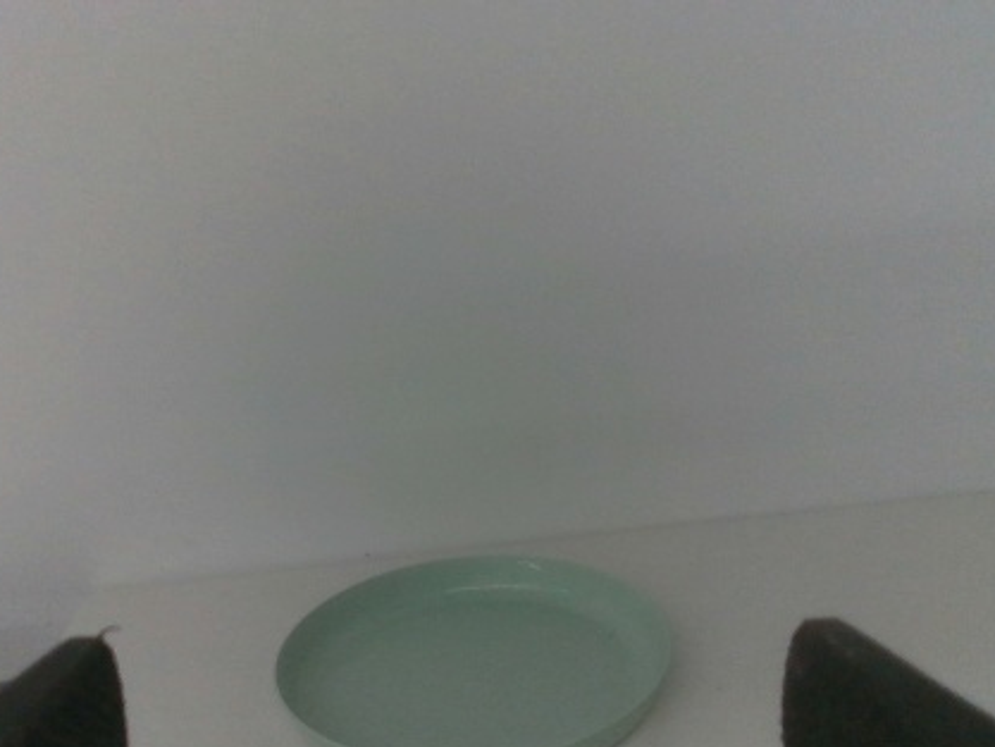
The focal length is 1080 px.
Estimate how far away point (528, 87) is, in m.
0.588
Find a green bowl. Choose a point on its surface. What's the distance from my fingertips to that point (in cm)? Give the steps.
Where the fingertips would meet: pixel (457, 711), depth: about 11.9 cm
Green bowl: pixel (478, 667), depth: about 53.3 cm
Ahead = object depth - fingertip depth = 53.3 - 11.9 = 41.4 cm
Right of the fingertips: about 2.4 cm
Down from the fingertips: about 8.6 cm
Total distance = sqrt(ahead^2 + right^2 + down^2) = sqrt(41.4^2 + 2.4^2 + 8.6^2) = 42.4 cm
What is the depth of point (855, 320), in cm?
64.0
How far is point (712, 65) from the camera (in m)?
0.588
